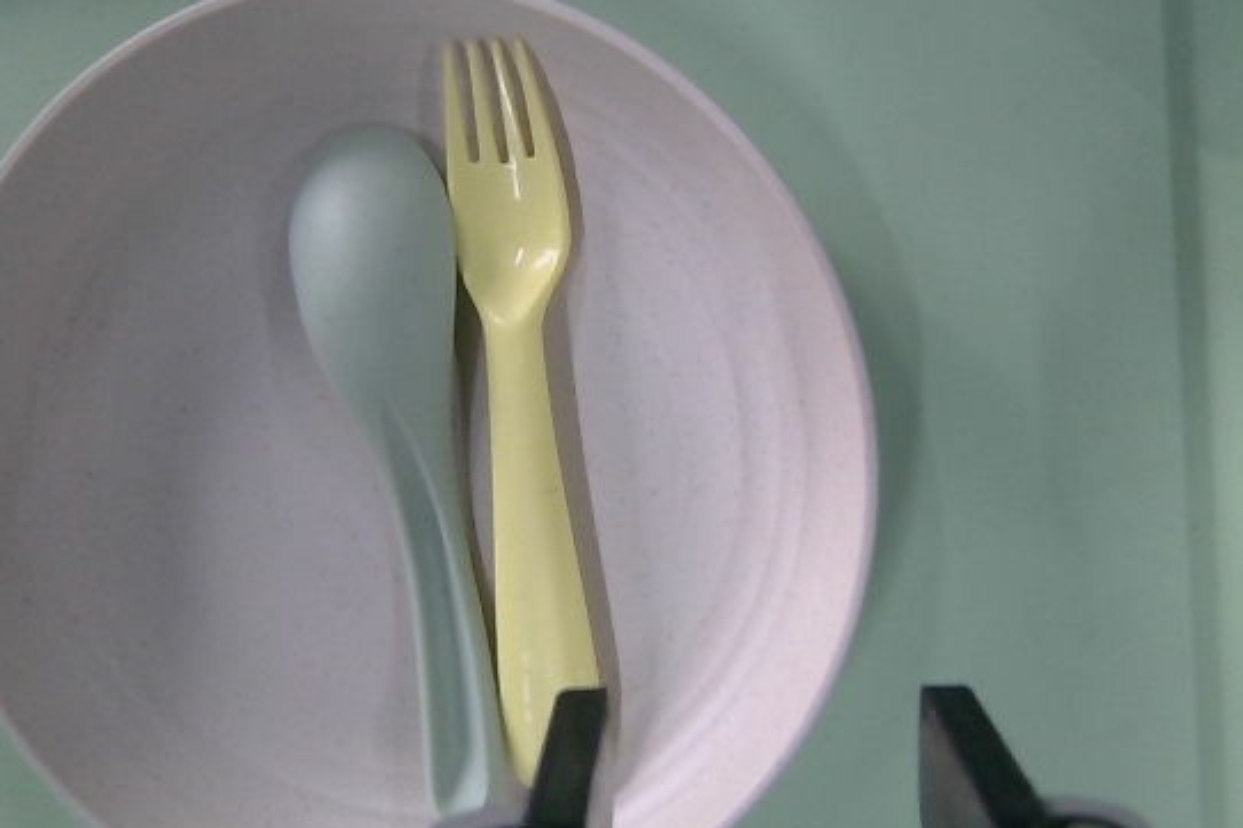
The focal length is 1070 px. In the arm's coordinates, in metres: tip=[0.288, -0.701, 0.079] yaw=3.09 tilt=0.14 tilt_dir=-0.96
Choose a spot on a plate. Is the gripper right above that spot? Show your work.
Plate: at (177, 579)
Spot straight below the gripper: (769, 649)
Gap right in the image: about -0.134 m
Gap up in the image: about 0.013 m
Image right, in the arm's axes = (cos(yaw), sin(yaw)) = (cos(3.09), sin(3.09)) = (-0.999, 0.052)
Image up, in the arm's axes = (-sin(yaw), cos(yaw)) = (-0.052, -0.999)
Move = gap right * image right + gap up * image up = -0.134 * (-0.999, 0.052) + 0.013 * (-0.052, -0.999) = (0.133, -0.020) m
Goal = tip + move = (0.288, -0.701) + (0.133, -0.020) = (0.421, -0.721) m
Distance to move = sqrt(0.133^2 + (-0.020)^2) = 0.134 m
Lined up (within 0.02 m)? 0.134 >= 0.02, so no
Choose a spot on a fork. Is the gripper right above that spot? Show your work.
Fork: at (503, 161)
Spot straight below the gripper: (769, 649)
Gap right in the image: about -0.052 m
Gap up in the image: about 0.102 m
Image right, in the arm's axes = (cos(yaw), sin(yaw)) = (cos(3.09), sin(3.09)) = (-0.999, 0.052)
Image up, in the arm's axes = (-sin(yaw), cos(yaw)) = (-0.052, -0.999)
Move = gap right * image right + gap up * image up = -0.052 * (-0.999, 0.052) + 0.102 * (-0.052, -0.999) = (0.047, -0.105) m
Goal = tip + move = (0.288, -0.701) + (0.047, -0.105) = (0.335, -0.806) m
Distance to move = sqrt(0.047^2 + (-0.105)^2) = 0.115 m
Lined up (within 0.02 m)? 0.115 >= 0.02, so no
